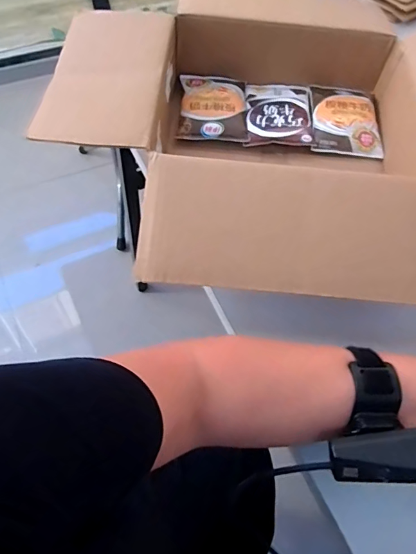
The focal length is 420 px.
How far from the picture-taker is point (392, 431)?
323mm

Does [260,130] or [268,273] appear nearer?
[268,273]

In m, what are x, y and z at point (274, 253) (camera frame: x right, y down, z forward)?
(0.063, -0.022, 0.402)

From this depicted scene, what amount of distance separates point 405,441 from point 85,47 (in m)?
0.538

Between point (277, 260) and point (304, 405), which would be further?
point (277, 260)

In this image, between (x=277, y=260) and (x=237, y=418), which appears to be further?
(x=277, y=260)

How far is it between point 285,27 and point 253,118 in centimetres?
13.7

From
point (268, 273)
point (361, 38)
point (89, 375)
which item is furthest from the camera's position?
point (361, 38)

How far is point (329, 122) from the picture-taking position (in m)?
0.595

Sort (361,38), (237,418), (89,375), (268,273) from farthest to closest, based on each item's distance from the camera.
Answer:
(361,38) → (268,273) → (237,418) → (89,375)

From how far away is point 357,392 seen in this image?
0.333 m

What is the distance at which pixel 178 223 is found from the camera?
0.404 meters

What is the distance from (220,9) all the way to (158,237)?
427mm

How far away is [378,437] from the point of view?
32.1 cm

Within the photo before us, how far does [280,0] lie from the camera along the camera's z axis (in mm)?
638

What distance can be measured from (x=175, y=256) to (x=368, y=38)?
442 mm

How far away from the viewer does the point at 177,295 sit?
134.1 centimetres

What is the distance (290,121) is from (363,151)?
109mm

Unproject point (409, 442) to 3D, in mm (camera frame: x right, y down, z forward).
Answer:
(148, 121, 315)

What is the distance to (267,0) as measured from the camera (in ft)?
2.095

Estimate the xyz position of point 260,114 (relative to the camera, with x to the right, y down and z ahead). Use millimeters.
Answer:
(74, -230, 593)

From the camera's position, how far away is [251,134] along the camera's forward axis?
58.1 centimetres

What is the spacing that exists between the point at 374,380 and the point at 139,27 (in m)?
0.483
